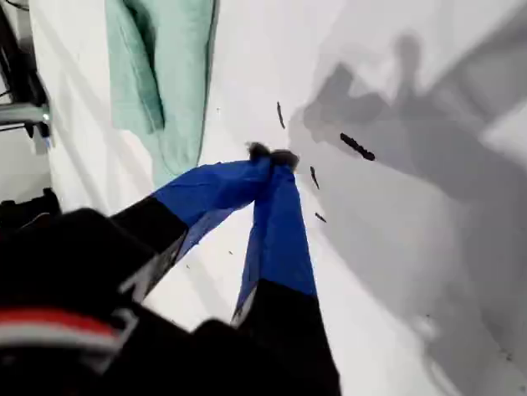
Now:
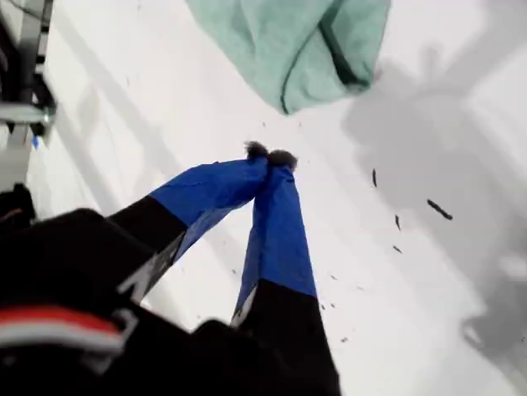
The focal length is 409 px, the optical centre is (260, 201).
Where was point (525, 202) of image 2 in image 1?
[434, 126]
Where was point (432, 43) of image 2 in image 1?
out of view
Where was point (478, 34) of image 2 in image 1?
out of view
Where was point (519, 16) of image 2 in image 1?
out of view
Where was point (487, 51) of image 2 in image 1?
out of view
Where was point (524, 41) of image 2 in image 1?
out of view
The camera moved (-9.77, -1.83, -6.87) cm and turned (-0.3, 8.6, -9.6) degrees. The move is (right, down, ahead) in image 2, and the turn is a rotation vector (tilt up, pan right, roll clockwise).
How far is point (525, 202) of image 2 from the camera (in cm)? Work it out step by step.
In image 1: (434, 126)
Lens distortion: small
Corrected for the turn = (434, 126) rotated by (0.3, -8.6, 9.6) degrees = (375, 151)
Disparity in x = 375 - 525 = -150 px
Pixels from centre = 375 - 260 = 115 px
Depth = (focal length × move right - pixels from centre × move ahead) / disparity = (409 × (-9.77) - 115 × (-6.87)) / (-150) = (-3995.93 - (-790.05)) / (-150) = -3205.88 / (-150) = 21.4 cm
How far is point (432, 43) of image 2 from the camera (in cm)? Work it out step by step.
In image 1: out of view, so can't triangulate
Estimated depth ≈ 24.1 cm
